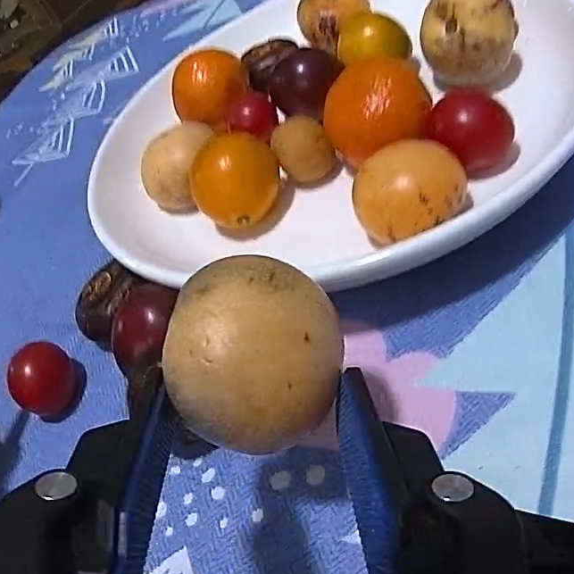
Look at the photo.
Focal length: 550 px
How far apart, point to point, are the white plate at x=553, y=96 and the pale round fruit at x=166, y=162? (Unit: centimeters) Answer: 17.6 centimeters
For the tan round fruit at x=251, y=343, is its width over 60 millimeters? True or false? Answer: false
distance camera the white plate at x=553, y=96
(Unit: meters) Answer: 0.204 meters
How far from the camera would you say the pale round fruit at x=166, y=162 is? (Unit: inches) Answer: 9.9 inches
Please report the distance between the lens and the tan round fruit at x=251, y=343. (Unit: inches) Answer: 4.6 inches
